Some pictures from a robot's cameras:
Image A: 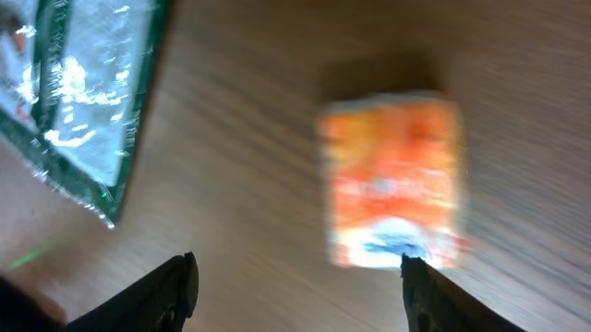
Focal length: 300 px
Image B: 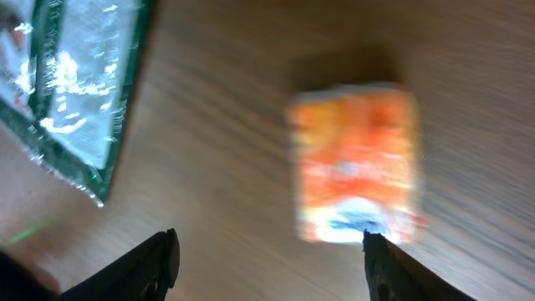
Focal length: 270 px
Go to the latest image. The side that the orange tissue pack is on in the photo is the right.
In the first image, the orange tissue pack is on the right.
